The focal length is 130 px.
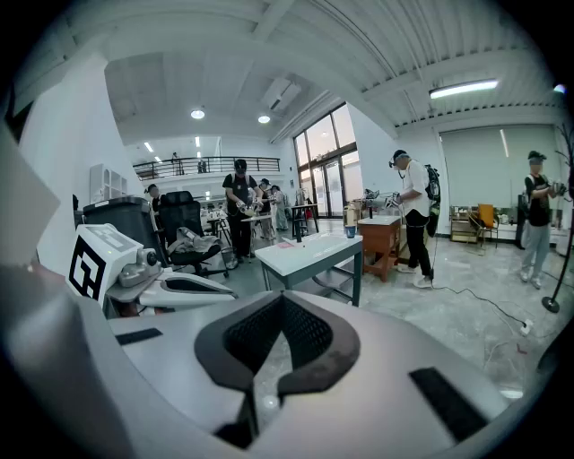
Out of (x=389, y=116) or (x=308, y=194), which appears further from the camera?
(x=308, y=194)

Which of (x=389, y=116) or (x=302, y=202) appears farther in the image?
(x=302, y=202)

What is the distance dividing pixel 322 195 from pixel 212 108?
6303 mm

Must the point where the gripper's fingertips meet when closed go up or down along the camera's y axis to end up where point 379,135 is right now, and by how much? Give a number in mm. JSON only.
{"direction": "up", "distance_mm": 2633}

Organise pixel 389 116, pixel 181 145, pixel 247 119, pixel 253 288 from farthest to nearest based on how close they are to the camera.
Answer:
pixel 247 119 → pixel 181 145 → pixel 389 116 → pixel 253 288

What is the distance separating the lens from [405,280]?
4.433ft

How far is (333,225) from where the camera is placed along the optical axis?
407.7 centimetres

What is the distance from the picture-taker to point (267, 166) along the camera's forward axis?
704.6cm

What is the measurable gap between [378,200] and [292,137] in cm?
558.5

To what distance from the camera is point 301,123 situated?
17.007 ft

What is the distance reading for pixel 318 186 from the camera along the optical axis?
577.5cm

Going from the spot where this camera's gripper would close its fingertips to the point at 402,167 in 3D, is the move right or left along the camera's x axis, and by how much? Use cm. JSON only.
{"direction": "right", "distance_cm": 147.9}

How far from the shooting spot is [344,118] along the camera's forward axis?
399.4 centimetres

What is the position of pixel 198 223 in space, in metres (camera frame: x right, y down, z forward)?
(-1.092, -0.036, 1.539)

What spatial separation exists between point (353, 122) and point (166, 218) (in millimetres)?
5285

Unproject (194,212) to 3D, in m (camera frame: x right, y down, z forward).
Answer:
(-1.152, -0.184, 1.521)

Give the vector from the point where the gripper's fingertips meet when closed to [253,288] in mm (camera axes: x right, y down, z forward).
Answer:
(-355, 642, 1323)

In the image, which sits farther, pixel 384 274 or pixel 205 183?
pixel 205 183

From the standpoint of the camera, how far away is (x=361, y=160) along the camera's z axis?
3629 millimetres

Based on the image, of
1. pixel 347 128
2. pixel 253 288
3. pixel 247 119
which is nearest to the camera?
pixel 253 288

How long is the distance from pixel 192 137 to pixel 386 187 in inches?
316.72

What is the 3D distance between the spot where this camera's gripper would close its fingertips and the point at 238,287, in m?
1.595

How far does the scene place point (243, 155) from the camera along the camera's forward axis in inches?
250.28

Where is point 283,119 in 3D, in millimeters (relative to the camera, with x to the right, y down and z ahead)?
(-85, -5405, 5820)

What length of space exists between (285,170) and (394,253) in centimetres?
650.7

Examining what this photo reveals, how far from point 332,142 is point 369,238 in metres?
4.768

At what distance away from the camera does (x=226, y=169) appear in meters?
5.995
